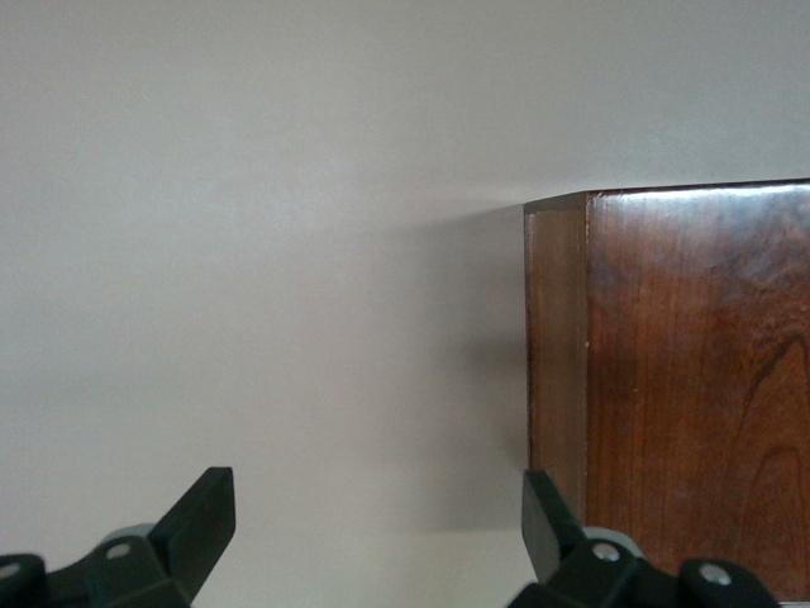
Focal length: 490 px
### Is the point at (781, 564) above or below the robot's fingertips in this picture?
below

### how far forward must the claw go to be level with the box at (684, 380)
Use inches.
8.3 in

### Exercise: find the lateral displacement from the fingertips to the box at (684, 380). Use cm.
right 22.1 cm

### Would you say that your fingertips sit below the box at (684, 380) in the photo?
yes

